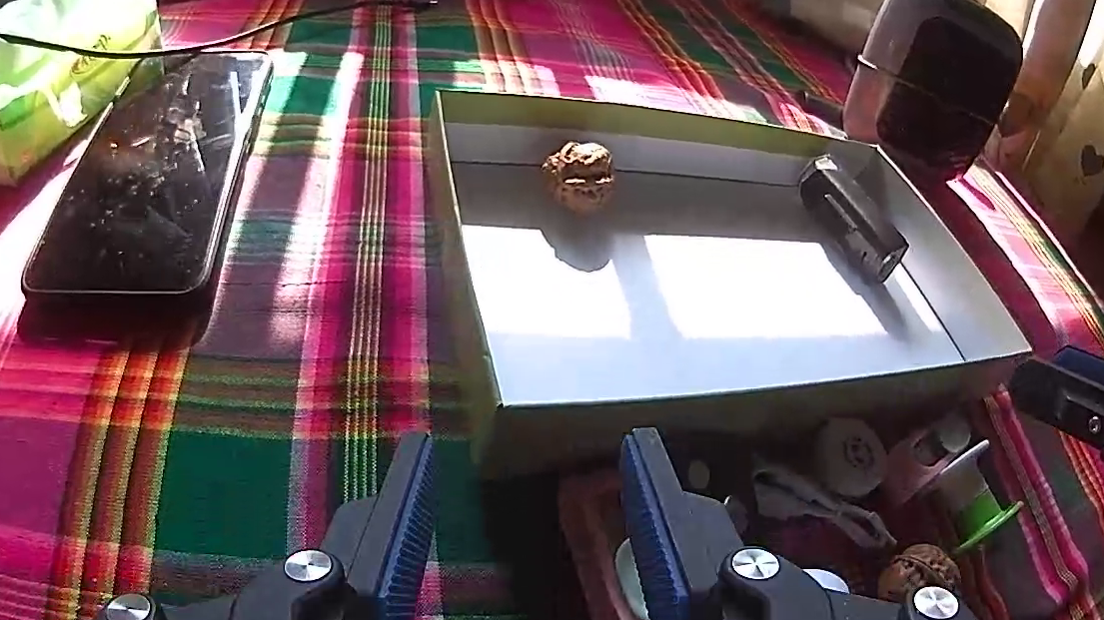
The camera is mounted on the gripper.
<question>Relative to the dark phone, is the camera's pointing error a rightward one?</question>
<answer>yes</answer>
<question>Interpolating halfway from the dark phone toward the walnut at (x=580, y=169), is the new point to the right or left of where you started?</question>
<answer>right</answer>
